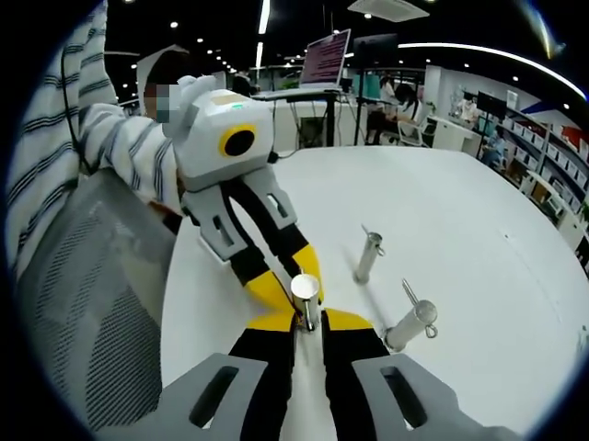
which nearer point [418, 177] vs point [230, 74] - point [418, 177]
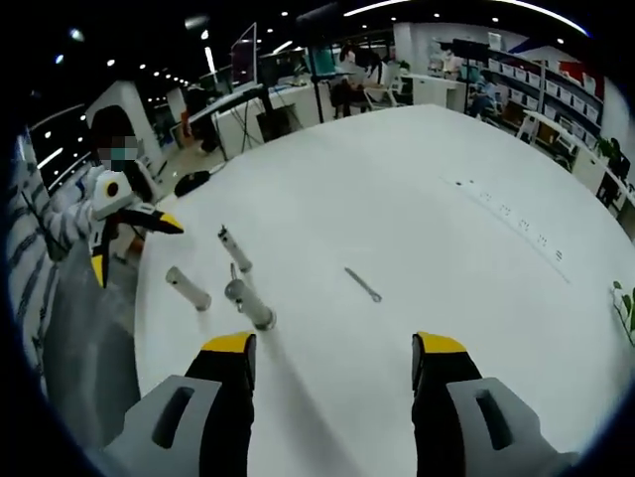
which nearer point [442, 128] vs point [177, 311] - point [177, 311]
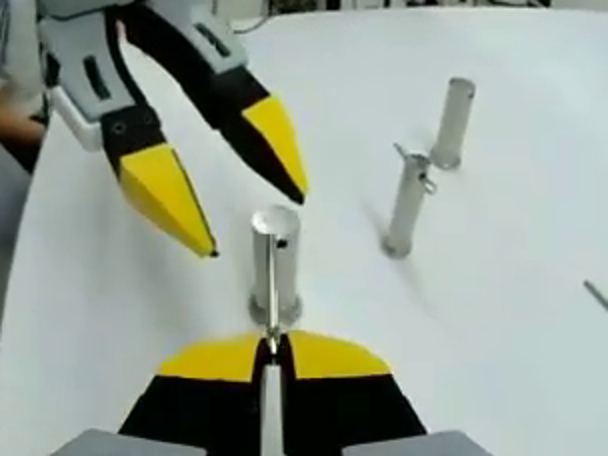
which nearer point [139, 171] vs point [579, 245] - point [139, 171]
